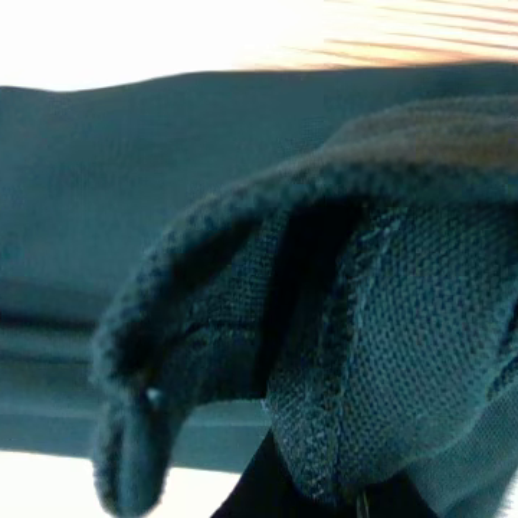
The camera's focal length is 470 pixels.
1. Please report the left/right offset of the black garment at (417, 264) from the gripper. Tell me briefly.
Maybe 0.016 metres to the right.
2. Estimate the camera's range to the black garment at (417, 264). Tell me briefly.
Approximately 0.077 metres.
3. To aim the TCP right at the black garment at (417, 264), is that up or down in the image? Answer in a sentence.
That's a move up.
